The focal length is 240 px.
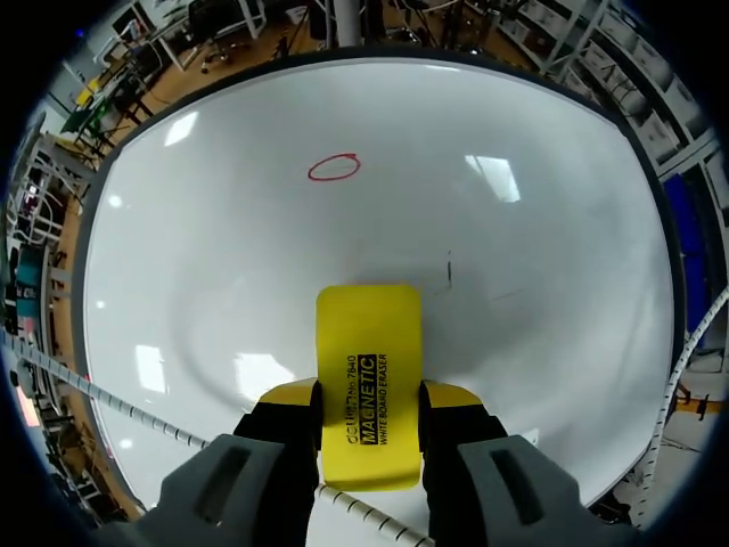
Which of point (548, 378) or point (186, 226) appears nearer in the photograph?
point (548, 378)

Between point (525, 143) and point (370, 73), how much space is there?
164mm

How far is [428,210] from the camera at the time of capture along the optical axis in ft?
0.493

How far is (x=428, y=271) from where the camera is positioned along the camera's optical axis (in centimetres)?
14.4

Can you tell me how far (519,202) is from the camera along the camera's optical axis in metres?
0.151

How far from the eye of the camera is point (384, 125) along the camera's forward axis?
0.531 ft

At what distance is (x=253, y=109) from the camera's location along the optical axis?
0.558 feet

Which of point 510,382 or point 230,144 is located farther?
point 230,144

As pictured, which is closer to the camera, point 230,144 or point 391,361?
point 391,361

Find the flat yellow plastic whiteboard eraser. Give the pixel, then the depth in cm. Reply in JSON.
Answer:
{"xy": [368, 365], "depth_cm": 9.5}

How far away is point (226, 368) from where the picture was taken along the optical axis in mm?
136

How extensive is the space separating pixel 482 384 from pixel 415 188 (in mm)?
137

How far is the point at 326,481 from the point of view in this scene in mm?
80

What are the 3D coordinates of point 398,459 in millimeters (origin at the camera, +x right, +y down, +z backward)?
(12, 80, -84)

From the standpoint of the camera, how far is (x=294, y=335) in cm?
13.9

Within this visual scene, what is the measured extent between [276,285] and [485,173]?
0.169 metres

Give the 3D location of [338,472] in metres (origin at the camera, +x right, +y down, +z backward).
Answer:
(-0.014, 0.087, -0.082)

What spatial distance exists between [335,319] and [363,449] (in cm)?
6.0
